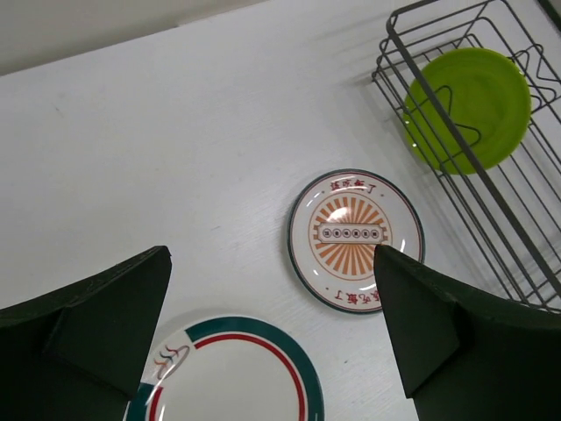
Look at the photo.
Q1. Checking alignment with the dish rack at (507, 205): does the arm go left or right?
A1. Looks like right.

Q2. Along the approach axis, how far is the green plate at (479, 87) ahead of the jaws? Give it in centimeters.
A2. 28.1 centimeters along the approach axis.

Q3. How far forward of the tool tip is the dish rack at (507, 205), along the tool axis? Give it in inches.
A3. The dish rack at (507, 205): 6.1 inches.

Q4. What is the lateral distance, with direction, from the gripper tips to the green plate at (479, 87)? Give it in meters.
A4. 0.235 meters to the right, more or less.

